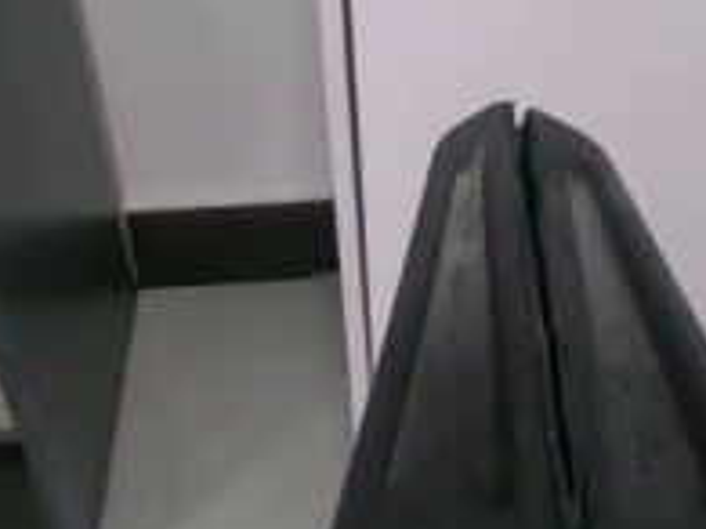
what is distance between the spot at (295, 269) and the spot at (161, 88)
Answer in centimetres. ~13.8 cm.
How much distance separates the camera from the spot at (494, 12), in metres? ~0.363 m.
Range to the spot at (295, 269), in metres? ~0.693 m.
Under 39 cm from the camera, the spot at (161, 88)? No.
